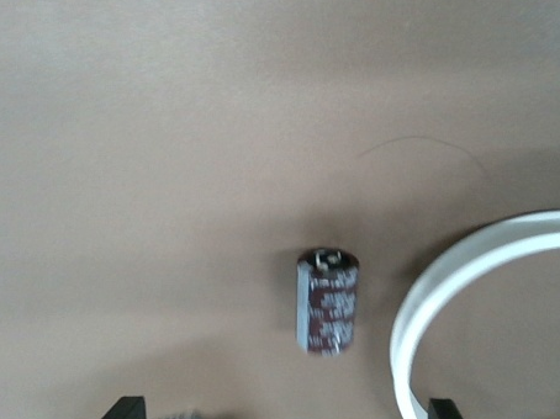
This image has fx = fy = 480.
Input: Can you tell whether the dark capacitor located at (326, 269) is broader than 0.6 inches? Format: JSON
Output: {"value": true}
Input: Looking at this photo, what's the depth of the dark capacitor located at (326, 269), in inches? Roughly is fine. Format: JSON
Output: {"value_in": 9}
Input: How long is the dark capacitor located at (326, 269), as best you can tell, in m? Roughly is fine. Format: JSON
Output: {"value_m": 0.05}
